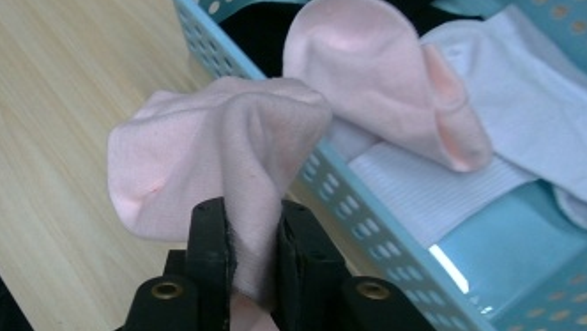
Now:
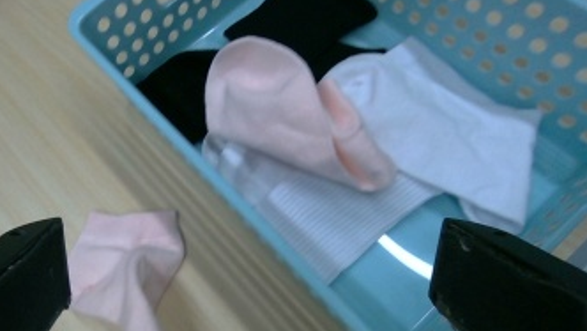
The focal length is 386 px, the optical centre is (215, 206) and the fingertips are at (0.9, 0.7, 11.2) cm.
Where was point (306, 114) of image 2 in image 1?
[406, 82]
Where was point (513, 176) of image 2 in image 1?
out of view
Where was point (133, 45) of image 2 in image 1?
out of view
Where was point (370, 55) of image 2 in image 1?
[469, 22]
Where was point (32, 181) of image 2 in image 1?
[83, 134]
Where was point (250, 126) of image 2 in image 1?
[337, 90]
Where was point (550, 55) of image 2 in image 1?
out of view
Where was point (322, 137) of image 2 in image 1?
[423, 108]
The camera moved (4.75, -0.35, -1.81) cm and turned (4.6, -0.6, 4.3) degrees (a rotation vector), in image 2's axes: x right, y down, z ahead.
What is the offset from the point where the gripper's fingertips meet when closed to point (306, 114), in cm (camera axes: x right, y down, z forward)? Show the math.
Same point in image 1: (406, 82)
Lens distortion: small
With the camera's turn undone = (406, 82) rotated by (-4.6, 0.6, -4.3) degrees = (398, 101)
Shift in x = 398 - 306 = 92 px
Pixels from centre = 398 - 215 = 183 px
Depth = (focal length * move right - pixels from centre * move ahead) / shift = (386 * 4.75 - 183 * (-1.81)) / 92 = (1833.5 - (-331.23)) / 92 = 2164.73 / 92 = 23.5 cm
Right of the camera = (x - centre x) * depth / focal length = (306 - 215) * 23.5 / 386 = 5.5 cm
Down from the camera = (y - centre y) * depth / focal length = (114 - 206) * 23.5 / 386 = -5.6 cm
Offset = (right, down, depth) - fingertips = (5.5, -5.6, 23.5) - (0.9, 0.7, 11.2) = (4.6, -6.3, 12.3) cm
If I closed now, would that point be between the fingertips? no
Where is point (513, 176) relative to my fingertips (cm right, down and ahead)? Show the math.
Same point in image 1: out of view, so can't triangulate
Estimated depth: about 23.5 cm
Right of the camera: about 18.4 cm
Down from the camera: about -1.9 cm
Offset = (right, down, depth) - fingertips = (18.4, -1.9, 23.5) - (0.9, 0.7, 11.2) = (17.5, -2.6, 12.3) cm
If I closed now, would that point be between the fingertips? no
